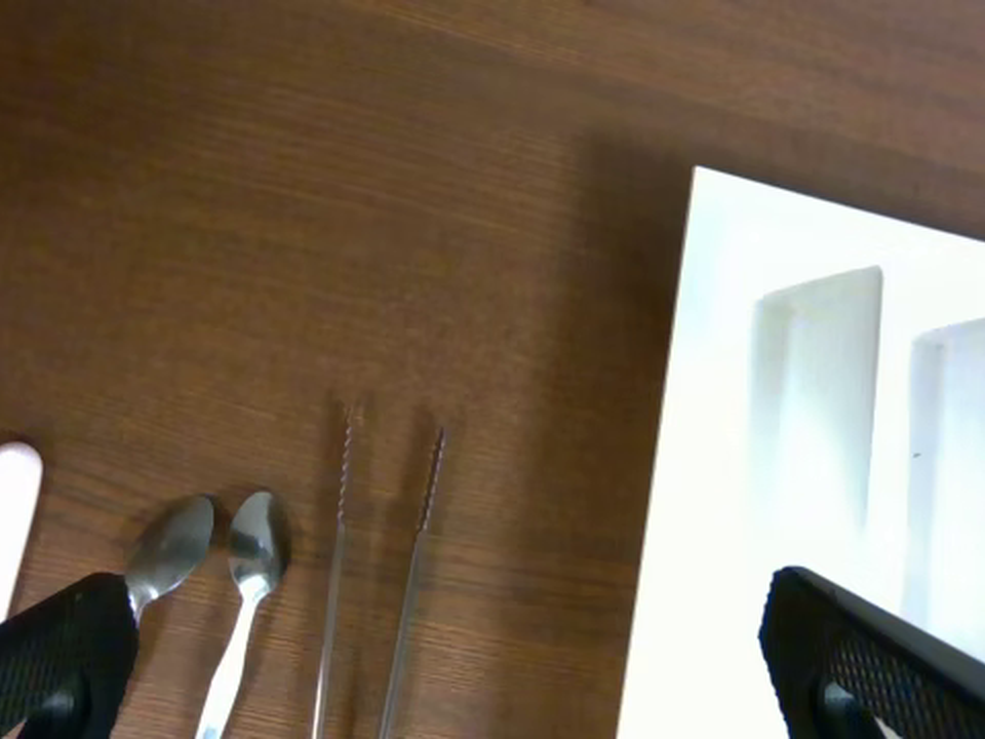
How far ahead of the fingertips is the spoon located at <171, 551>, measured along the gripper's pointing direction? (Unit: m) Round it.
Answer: 0.14
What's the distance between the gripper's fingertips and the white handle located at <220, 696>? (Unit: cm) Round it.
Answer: 22
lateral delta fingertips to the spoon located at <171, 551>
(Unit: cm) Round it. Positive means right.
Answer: -11
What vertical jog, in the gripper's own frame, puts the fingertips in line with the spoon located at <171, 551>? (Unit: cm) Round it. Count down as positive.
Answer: 11
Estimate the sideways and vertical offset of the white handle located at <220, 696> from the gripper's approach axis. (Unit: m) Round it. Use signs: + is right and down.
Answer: [-0.09, 0.16]
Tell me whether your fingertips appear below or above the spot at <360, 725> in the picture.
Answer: above
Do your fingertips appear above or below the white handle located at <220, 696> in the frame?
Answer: above
